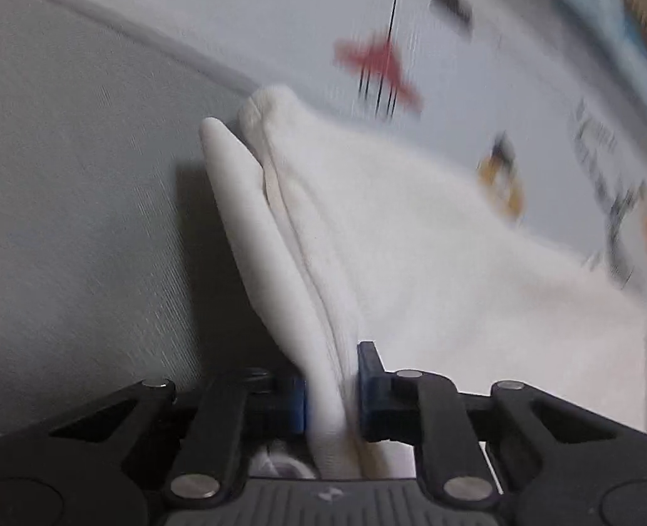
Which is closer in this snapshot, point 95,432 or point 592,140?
point 95,432

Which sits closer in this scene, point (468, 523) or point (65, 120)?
point (468, 523)

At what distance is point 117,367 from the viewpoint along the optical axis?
7.08 inches

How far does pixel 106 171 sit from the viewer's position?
19.3 cm

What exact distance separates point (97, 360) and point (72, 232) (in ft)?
0.181

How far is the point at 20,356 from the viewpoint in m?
0.157

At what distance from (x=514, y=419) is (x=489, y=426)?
0.012 m

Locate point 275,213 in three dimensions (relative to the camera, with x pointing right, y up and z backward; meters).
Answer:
(-0.018, 0.019, -0.176)

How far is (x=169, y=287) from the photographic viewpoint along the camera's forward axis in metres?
0.200

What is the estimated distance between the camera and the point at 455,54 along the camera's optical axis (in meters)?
0.372

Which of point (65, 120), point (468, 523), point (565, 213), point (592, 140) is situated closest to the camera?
point (468, 523)

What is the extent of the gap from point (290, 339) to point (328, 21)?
0.233 metres

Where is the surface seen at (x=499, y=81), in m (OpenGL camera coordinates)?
(0.171, 0.175, -0.406)

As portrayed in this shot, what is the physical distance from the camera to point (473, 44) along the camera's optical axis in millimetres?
395

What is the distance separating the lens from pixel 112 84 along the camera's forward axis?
200 millimetres

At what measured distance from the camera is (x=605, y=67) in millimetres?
637

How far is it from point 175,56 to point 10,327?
158mm

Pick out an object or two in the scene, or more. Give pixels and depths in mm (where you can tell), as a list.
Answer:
- white folded garment [439,245]
- pale blue printed band [346,7]
- grey cover [2,195]: 164 mm
